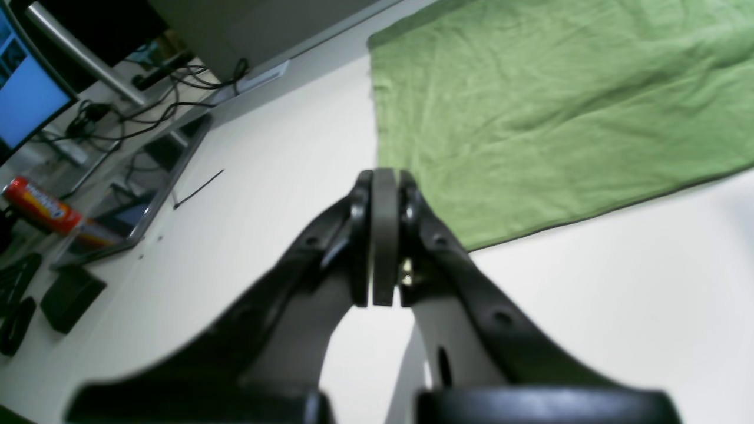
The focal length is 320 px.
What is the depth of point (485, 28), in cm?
40.7
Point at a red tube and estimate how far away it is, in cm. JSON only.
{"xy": [41, 205], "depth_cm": 64.1}
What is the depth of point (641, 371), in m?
0.147
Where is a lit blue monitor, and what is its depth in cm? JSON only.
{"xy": [23, 100], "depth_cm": 71.0}
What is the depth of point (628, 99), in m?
0.242
